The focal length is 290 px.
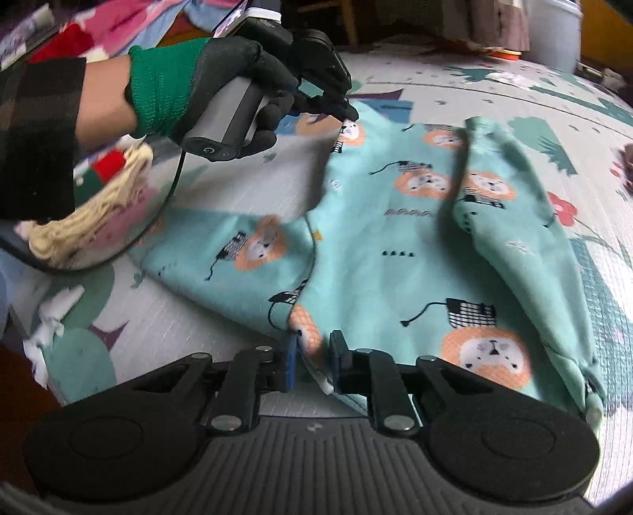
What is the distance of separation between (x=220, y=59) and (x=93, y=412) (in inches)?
8.53

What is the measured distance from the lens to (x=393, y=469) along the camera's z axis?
44 mm

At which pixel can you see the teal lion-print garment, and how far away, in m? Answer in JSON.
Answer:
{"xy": [396, 246], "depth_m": 0.233}

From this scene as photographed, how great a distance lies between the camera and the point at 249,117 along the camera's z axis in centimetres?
19.9

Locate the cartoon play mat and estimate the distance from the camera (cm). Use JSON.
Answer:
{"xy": [495, 91], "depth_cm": 48.2}

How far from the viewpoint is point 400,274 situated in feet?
0.70

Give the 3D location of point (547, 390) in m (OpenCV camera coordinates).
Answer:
(0.150, 0.077, 0.133)

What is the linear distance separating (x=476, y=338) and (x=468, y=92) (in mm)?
573

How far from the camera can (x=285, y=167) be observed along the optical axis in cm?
37.3

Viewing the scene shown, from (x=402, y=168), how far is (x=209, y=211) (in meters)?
0.23

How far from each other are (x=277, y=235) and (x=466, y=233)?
0.17 meters

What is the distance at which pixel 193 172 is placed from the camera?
432 millimetres

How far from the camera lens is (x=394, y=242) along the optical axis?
23.6 centimetres

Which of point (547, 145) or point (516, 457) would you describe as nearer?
point (516, 457)

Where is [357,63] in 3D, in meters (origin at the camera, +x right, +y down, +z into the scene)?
(0.131, -0.636, 0.743)

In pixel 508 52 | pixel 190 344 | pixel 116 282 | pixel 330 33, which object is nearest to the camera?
pixel 190 344

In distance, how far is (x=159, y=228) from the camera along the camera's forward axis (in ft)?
1.09

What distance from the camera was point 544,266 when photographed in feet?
0.56

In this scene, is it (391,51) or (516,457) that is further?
(391,51)
